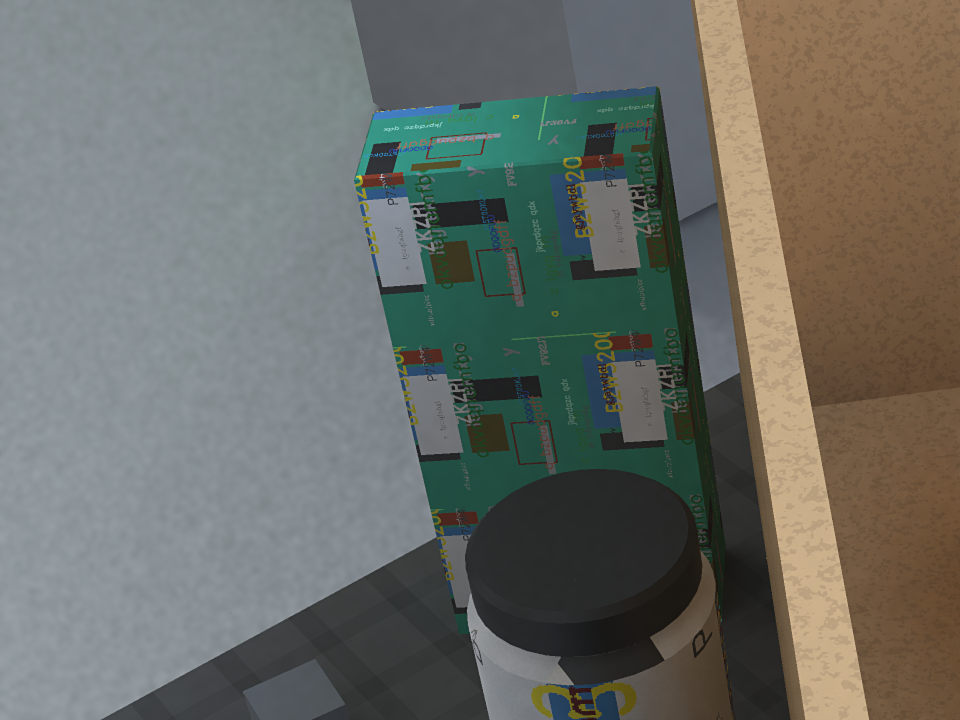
In this image, the depth of the jar @ (595, 604) is roughly 59.0 centimetres.
Between the surface at (685, 229) and the box @ (537, 303), the one closer to the camera is the box @ (537, 303).
Looking through the camera, the surface at (692, 68) is about 240.2 centimetres away.
Between the surface at (660, 689) and the surface at (678, 317), the one that lies farther from the camera is the surface at (678, 317).
From the viewpoint of this photo, the surface at (855, 532) is 78.1 centimetres away.
Along the camera's viewing axis, the surface at (677, 189) is 245.9 centimetres out.
